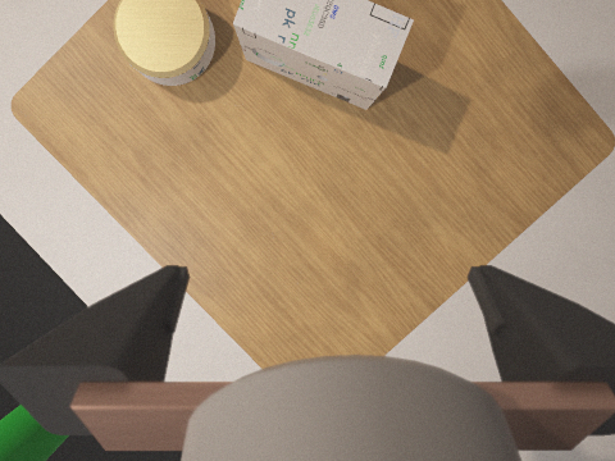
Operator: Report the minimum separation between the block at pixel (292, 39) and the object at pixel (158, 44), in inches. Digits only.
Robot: 1.2
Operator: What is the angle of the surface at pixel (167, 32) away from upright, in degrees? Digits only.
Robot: 90
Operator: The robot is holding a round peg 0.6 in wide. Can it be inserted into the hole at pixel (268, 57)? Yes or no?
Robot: Yes
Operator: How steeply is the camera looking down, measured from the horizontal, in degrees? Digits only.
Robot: 84
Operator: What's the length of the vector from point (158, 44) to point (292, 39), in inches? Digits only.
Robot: 5.0
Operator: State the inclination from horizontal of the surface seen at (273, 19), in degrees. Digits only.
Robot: 0
